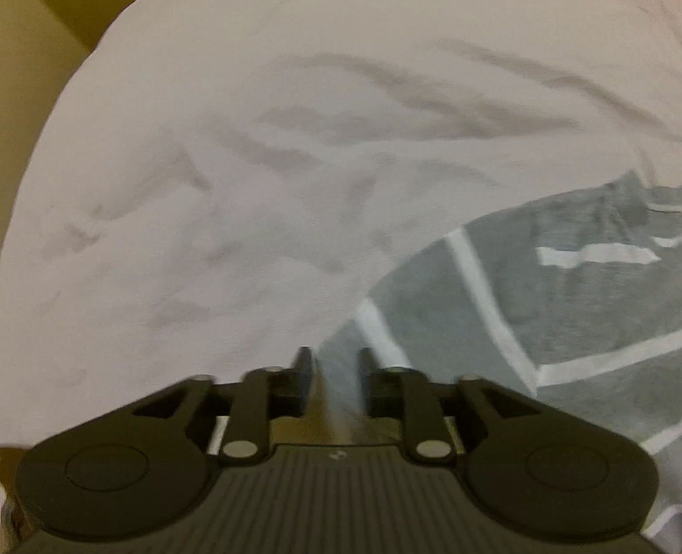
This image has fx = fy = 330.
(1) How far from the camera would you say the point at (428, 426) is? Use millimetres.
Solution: Around 68 millimetres.
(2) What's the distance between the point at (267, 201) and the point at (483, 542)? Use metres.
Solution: Straight line: 0.215 metres.
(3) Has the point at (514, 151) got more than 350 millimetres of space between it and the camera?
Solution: No
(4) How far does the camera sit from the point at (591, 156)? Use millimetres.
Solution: That's 191 millimetres.
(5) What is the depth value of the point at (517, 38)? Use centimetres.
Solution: About 21.9 centimetres.
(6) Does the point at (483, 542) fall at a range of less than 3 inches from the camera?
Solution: Yes
